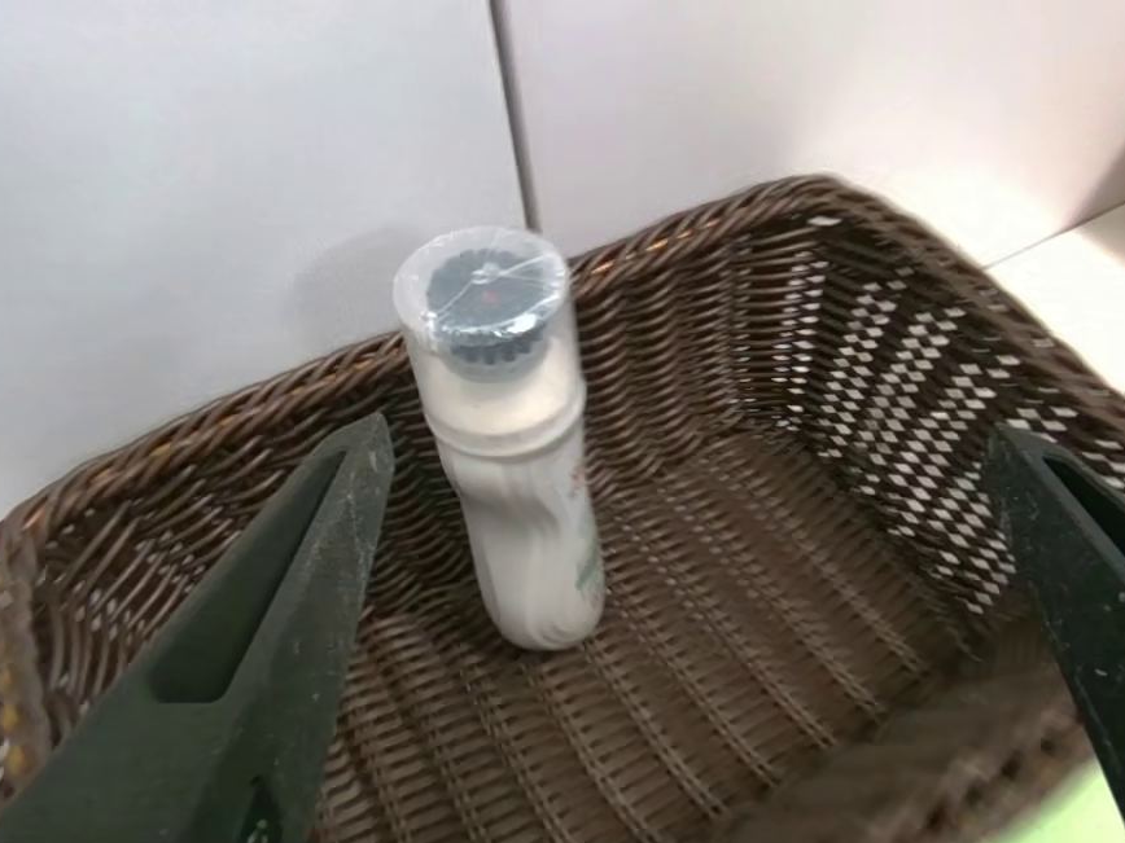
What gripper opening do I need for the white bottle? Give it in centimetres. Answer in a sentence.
To fit around the white bottle, the fingers should spread 4 cm.

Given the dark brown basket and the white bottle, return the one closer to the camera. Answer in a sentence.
Comparing the dark brown basket and the white bottle, the smaller distance from the camera belongs to the white bottle.

